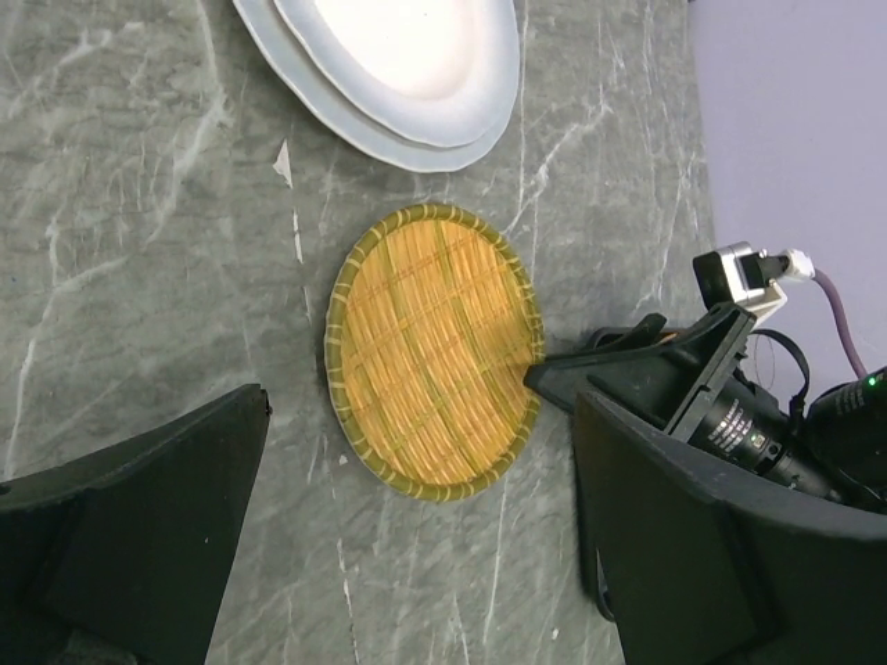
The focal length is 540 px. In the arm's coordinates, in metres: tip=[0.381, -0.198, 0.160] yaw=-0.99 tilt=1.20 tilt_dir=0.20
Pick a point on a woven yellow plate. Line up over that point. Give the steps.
Woven yellow plate: pixel (435, 322)
Where the gripper would land: (217, 409)
Gap right in the image ~ 0.127 m
Gap up in the image ~ 0.058 m
Image right, in the arm's axes = (cos(yaw), sin(yaw)) = (cos(-0.99), sin(-0.99)) = (0.549, -0.836)
Image up, in the arm's axes = (-sin(yaw), cos(yaw)) = (0.836, 0.549)
Move = gap right * image right + gap up * image up = 0.127 * (0.549, -0.836) + 0.058 * (0.836, 0.549) = (0.118, -0.074) m
Target = tip + move = (0.381, -0.198) + (0.118, -0.074) = (0.499, -0.272) m
Length of the move = sqrt(0.118**2 + (-0.074)**2) = 0.139 m
Lined up before the move (within 0.02 m)? 0.139 >= 0.02, so no
